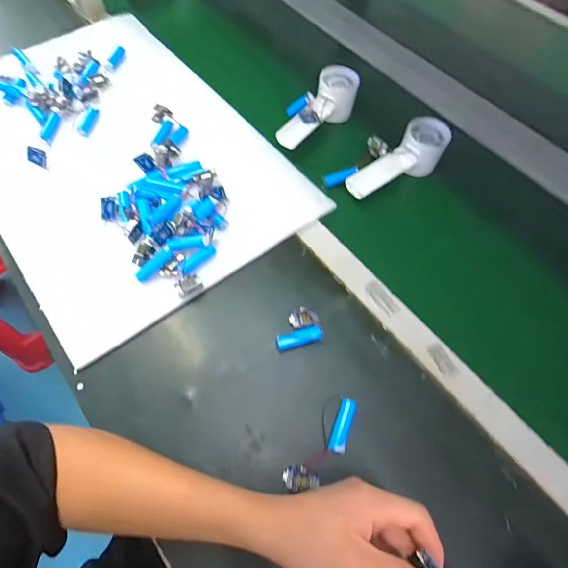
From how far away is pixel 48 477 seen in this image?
0.26 metres

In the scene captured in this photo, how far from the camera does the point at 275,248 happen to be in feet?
1.50

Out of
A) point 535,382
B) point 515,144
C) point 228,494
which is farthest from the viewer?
point 515,144

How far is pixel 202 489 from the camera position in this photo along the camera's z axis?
0.926ft

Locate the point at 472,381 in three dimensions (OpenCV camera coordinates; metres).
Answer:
(0.197, 0.102, 0.388)

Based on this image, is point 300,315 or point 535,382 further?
point 535,382

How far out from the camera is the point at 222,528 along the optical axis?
0.27 metres

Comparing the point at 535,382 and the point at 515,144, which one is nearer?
the point at 535,382

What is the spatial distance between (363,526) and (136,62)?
717 mm

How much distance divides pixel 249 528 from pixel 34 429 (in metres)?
0.19

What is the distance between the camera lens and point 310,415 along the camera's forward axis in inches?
14.59

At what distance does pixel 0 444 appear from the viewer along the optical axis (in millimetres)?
265

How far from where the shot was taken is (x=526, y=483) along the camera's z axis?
0.34 m

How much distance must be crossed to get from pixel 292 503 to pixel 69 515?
0.17 meters

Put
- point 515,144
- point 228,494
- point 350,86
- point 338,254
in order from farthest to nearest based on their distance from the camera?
point 515,144 → point 350,86 → point 338,254 → point 228,494

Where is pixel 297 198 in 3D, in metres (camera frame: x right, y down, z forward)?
(0.017, -0.114, 0.495)

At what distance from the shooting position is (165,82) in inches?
24.63

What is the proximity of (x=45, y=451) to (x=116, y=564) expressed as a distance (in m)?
0.25

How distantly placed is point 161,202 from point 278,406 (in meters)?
0.28

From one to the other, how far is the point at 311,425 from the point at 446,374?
0.516 ft

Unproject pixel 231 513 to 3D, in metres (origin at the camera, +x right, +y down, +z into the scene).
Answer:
(-0.040, 0.175, 0.273)

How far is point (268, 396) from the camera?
1.278 ft

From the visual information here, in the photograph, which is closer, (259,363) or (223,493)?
(223,493)
